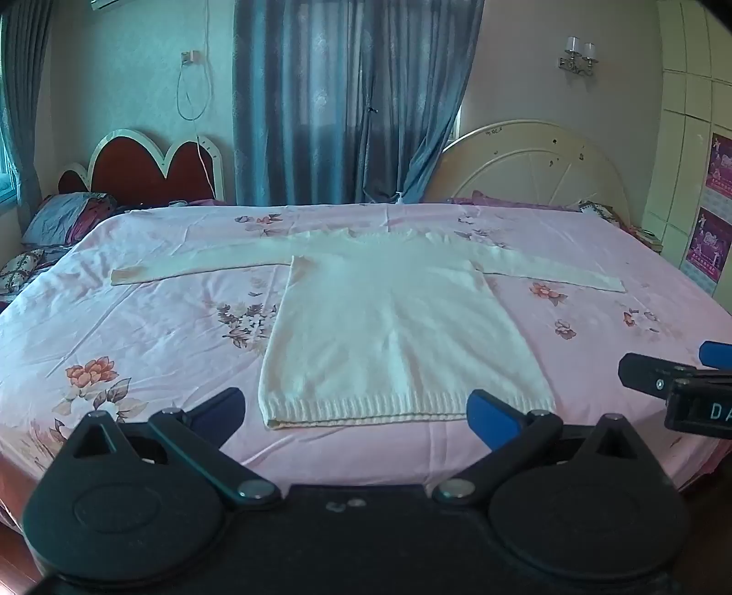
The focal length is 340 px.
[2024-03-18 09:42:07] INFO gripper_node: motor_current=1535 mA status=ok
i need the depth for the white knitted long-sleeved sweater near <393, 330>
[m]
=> 0.49 m
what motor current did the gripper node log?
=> 1535 mA
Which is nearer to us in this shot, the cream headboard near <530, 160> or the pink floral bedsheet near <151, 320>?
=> The pink floral bedsheet
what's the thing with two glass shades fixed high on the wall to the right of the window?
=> a wall lamp
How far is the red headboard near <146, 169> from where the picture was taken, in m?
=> 1.79 m
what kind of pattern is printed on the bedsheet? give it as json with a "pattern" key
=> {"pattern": "floral"}
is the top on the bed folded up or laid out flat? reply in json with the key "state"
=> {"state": "laid out flat"}
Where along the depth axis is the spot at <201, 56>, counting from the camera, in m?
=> 1.51 m
